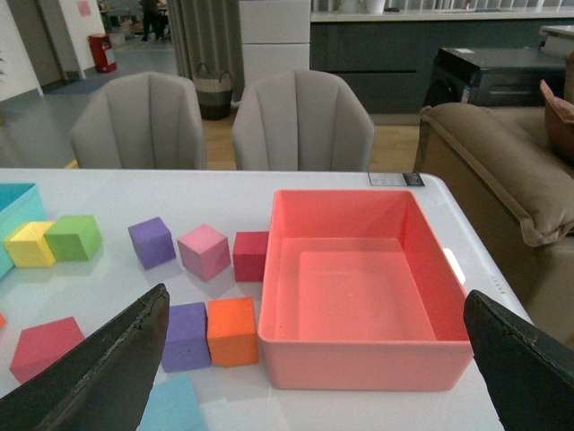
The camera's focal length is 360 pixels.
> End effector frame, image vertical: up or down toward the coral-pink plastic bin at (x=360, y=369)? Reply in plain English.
Down, as the camera sees it.
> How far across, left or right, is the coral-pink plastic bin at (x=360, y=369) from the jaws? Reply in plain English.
From here, 7.4 centimeters right.
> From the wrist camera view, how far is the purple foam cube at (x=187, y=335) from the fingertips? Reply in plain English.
The gap is 36.9 centimeters.
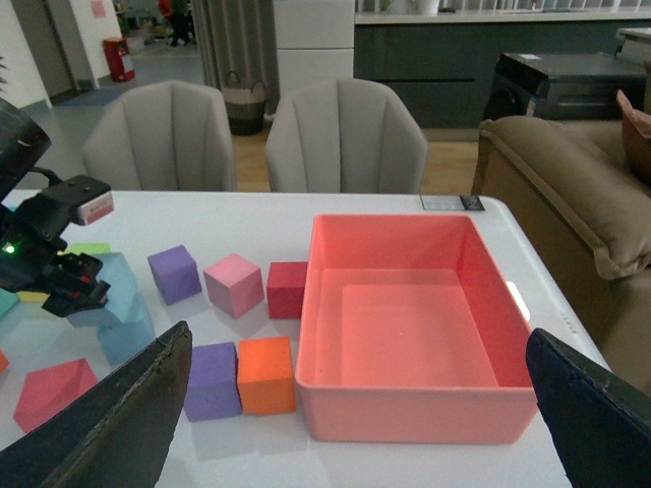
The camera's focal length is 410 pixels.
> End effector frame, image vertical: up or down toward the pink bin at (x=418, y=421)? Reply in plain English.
Down, as the camera sees it.
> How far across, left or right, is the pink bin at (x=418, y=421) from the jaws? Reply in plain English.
From here, 8.3 centimeters right.
